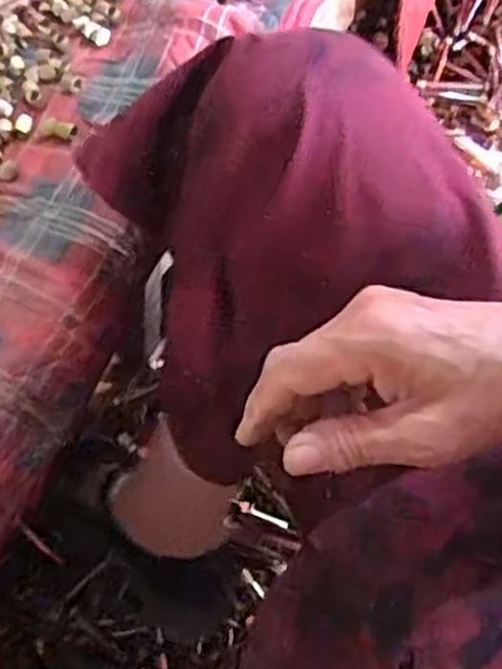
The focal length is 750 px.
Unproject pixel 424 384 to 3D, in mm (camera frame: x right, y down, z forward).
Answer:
(66, 19, 289)

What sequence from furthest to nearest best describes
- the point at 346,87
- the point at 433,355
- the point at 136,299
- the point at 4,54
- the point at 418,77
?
the point at 418,77
the point at 4,54
the point at 136,299
the point at 346,87
the point at 433,355

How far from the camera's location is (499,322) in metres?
0.299

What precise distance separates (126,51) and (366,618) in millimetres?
415

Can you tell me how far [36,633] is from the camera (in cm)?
69.1

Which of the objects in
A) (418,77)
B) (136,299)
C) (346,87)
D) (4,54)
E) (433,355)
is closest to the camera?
(433,355)

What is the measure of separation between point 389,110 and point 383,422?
164mm

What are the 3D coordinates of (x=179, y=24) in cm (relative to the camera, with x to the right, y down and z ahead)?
(-5.1, -22.3, 52.2)

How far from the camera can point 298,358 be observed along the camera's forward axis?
30.0cm

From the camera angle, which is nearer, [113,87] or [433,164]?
[433,164]

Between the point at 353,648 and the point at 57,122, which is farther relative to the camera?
the point at 57,122

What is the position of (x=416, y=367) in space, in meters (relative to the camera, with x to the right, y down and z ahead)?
(0.063, 0.012, 0.287)

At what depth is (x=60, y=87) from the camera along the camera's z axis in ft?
1.759

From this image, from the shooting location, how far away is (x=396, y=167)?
376 millimetres

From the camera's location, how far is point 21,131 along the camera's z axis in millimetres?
524

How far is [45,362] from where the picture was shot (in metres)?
0.460

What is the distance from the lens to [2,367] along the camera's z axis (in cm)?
44.9

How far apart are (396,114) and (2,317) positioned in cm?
26.4

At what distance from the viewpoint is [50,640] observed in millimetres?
690

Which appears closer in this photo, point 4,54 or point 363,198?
point 363,198

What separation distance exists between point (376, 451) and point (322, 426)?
0.92 inches

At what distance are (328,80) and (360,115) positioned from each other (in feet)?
0.077

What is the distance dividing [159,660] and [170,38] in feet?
1.771
